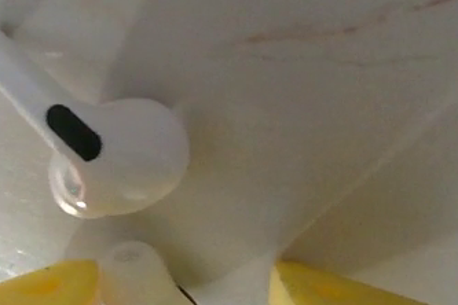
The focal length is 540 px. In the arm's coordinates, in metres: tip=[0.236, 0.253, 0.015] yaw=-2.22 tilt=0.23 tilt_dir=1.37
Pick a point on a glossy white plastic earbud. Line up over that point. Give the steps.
Glossy white plastic earbud: at (120, 158)
Spot straight below the gripper: (185, 286)
Error right in the picture ≈ -0.006 m
Error up in the picture ≈ 0.037 m
Picture right, in the arm's axes = (cos(yaw), sin(yaw)) = (cos(-2.22), sin(-2.22)) = (-0.605, -0.797)
Picture up, in the arm's axes = (-sin(yaw), cos(yaw)) = (0.797, -0.605)
Move = error right × picture right + error up × picture up = -0.006 × (-0.605, -0.797) + 0.037 × (0.797, -0.605) = (0.033, -0.018) m
New position = tip + move = (0.236, 0.253) + (0.033, -0.018) = (0.269, 0.235) m
Length of the move = √(0.033² + (-0.018)²) = 0.038 m
Lined up before the move (within 0.02 m)? 0.038 ≥ 0.02, so no
